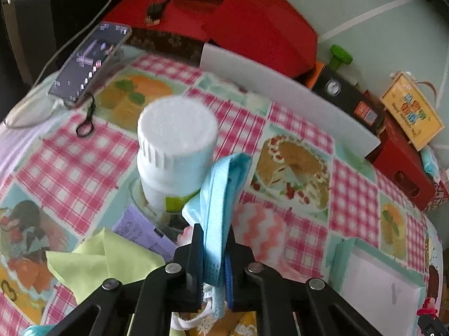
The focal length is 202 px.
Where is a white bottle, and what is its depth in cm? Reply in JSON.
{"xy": [174, 149], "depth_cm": 10.7}
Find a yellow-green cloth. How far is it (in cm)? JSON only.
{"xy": [89, 264], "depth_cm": 12.8}
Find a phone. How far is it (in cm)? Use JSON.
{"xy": [89, 61], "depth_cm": 22.7}
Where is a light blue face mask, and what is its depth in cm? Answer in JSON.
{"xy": [224, 195], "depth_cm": 9.6}
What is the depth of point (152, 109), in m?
0.12
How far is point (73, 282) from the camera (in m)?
0.12
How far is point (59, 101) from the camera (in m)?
0.21
